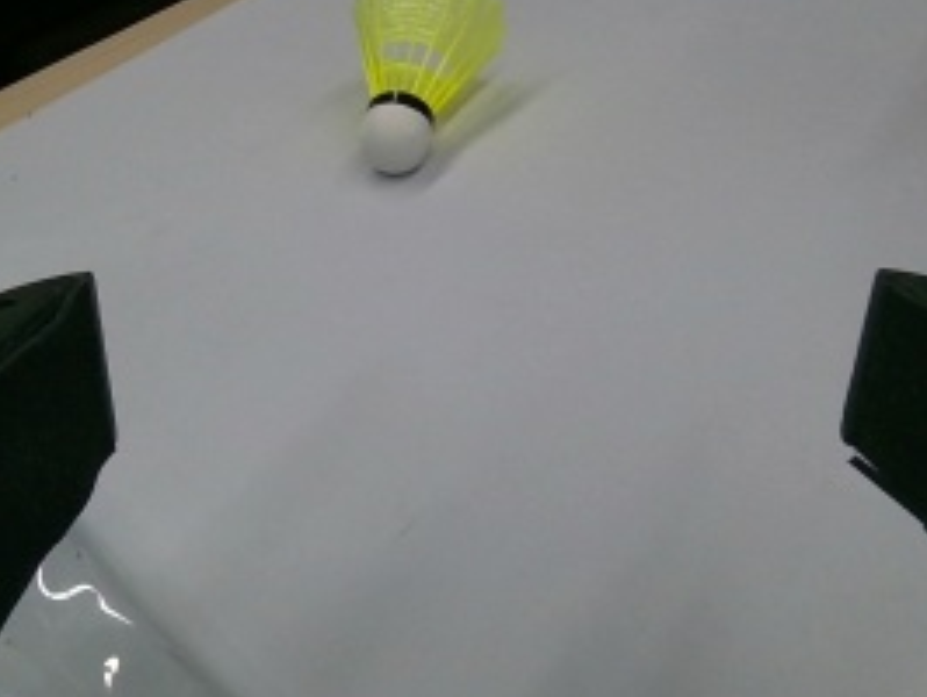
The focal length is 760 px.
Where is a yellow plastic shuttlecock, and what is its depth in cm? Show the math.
Position in the image: (426, 5)
Endpoints: (364, 64), (486, 64)
Size in pixels = 486 − 364 = 122 px
Physical size ≈ 5.0 cm
Depth = focal length × physical size ÷ size in pixels = 760 × 5.0 ÷ 122 = 31.1 cm
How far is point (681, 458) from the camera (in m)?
0.184
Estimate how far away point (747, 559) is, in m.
0.164
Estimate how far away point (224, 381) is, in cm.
22.1
